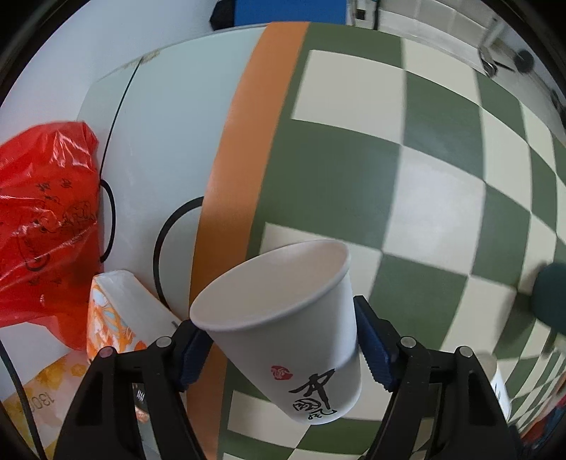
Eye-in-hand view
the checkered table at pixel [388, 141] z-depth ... 13.1 cm
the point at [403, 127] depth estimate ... 12.8 cm
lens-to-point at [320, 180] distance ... 14.2 cm
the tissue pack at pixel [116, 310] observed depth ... 12.6 cm
